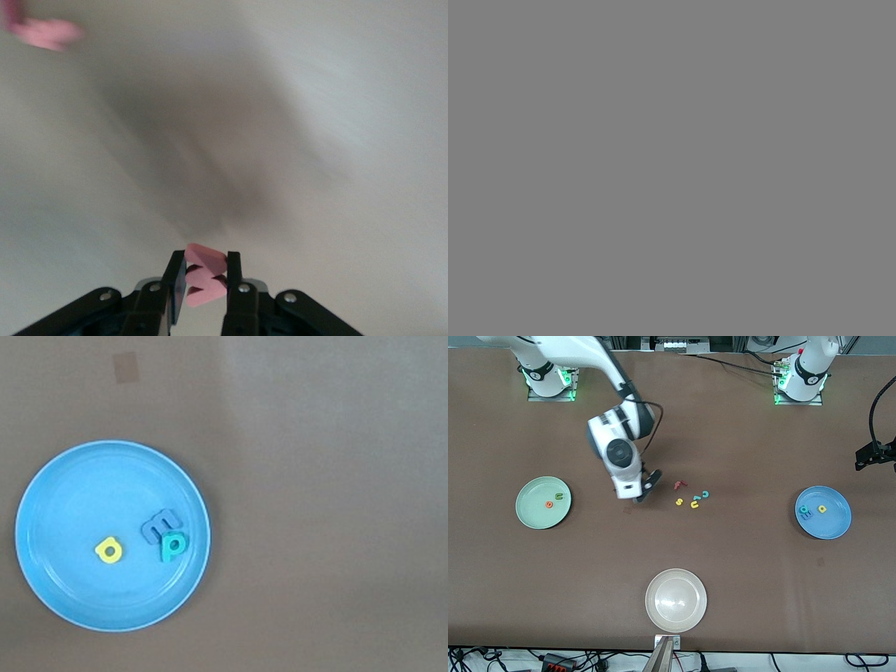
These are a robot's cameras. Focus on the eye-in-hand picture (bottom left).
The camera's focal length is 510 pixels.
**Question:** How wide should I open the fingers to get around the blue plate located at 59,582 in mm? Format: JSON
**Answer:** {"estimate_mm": 199}

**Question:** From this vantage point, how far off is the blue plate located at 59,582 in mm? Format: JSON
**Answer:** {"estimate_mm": 537}

